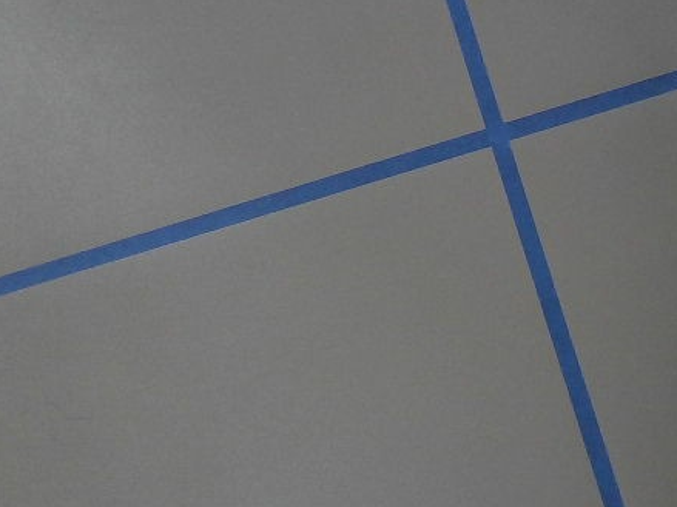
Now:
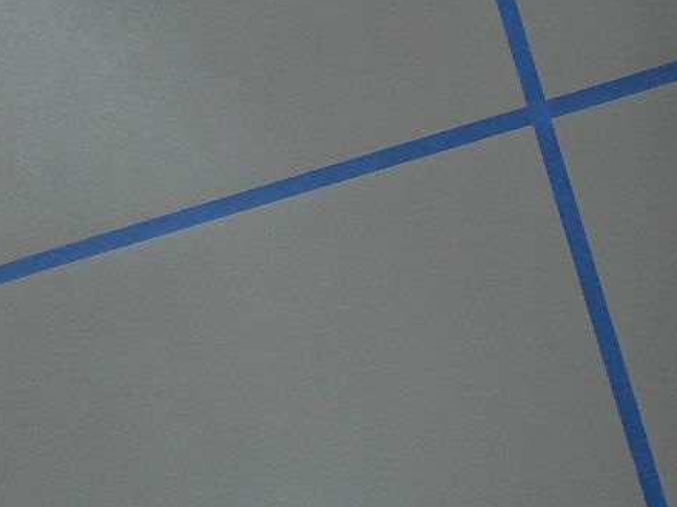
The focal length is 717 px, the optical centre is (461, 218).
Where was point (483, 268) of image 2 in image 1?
[444, 288]
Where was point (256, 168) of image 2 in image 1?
[219, 191]
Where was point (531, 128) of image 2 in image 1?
[489, 150]
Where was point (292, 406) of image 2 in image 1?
[255, 426]
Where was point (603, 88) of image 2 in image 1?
[559, 110]
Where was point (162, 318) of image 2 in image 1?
[125, 340]
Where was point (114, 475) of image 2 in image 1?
[77, 498]
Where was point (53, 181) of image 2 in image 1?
[15, 204]
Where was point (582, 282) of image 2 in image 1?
[540, 300]
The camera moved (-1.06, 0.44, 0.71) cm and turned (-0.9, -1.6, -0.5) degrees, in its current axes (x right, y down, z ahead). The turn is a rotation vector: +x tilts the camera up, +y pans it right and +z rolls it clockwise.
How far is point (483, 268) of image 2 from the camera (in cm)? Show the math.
Same point in image 1: (444, 288)
Lens distortion: small
Corrected for the turn = (444, 288) rotated by (0.9, 1.6, 0.5) degrees = (463, 277)
Disparity in x = 463 - 483 = -20 px
Pixels from centre = 463 - 461 = 2 px
Depth = (focal length · move right - pixels from centre · move ahead) / disparity = (717 · (-1.06) - 2 · 0.71) / (-20) = (-760.02 - 1.42) / (-20) = -761.44 / (-20) = 38.1 cm
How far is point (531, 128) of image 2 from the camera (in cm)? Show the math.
Same point in image 1: (489, 150)
Lens distortion: small
Corrected for the turn = (489, 150) rotated by (0.9, 1.6, 0.5) degrees = (510, 139)
Disparity in x = 510 - 531 = -21 px
Pixels from centre = 510 - 461 = 49 px
Depth = (focal length · move right - pixels from centre · move ahead) / disparity = (717 · (-1.06) - 49 · 0.71) / (-21) = (-760.02 - 34.79) / (-21) = -794.81 / (-21) = 37.8 cm
